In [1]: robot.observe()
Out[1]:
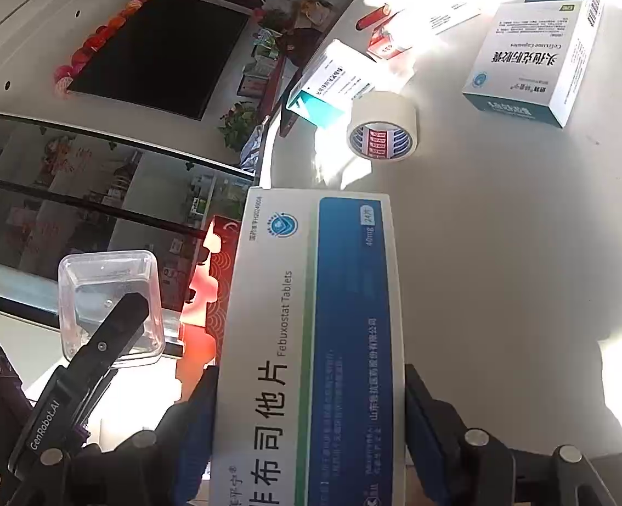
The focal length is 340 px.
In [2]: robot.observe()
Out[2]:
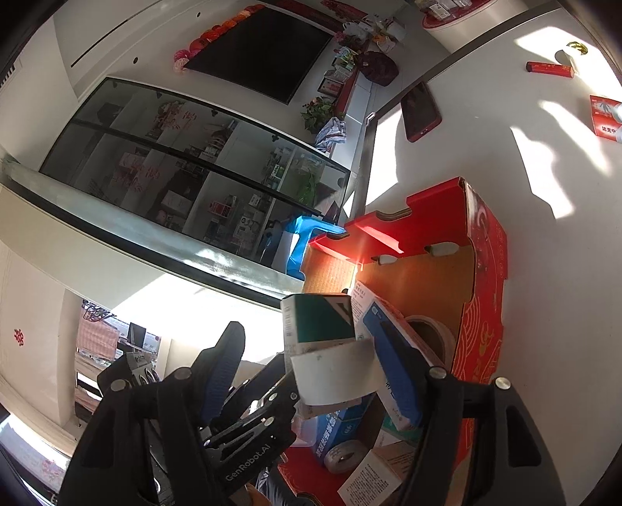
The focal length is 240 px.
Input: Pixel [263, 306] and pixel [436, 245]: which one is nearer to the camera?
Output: pixel [436, 245]
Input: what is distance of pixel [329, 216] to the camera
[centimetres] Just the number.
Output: 167.2
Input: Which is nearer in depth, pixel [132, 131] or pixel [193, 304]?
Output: pixel [193, 304]
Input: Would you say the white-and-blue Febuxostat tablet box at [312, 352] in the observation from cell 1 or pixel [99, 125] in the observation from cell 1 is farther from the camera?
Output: pixel [99, 125] in the observation from cell 1
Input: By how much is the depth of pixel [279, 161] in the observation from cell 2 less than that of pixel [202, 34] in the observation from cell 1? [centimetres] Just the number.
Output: 95.4
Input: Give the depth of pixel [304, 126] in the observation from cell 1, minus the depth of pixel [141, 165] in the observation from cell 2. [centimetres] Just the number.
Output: -61.1
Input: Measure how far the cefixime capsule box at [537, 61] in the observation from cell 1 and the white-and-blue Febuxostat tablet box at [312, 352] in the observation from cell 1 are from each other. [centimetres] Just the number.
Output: 18.2
